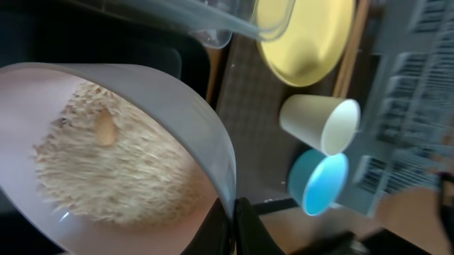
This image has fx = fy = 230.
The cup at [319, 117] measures 0.070 m across.
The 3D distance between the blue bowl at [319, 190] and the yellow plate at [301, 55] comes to 0.262 m.
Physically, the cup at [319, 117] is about 0.105 m in length.
